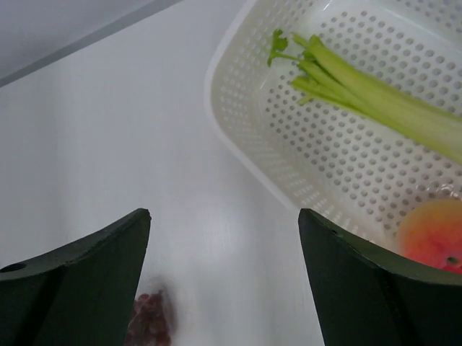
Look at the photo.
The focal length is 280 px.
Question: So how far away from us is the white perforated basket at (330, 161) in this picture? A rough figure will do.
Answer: The depth is 331 millimeters.

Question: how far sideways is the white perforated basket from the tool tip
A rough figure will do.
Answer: Roughly 121 millimeters right for the white perforated basket.

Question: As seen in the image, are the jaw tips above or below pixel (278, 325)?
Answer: In the image, the jaw tips are above pixel (278, 325).

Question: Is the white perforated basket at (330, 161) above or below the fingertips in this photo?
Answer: The white perforated basket at (330, 161) appears above the fingertips in the photo.

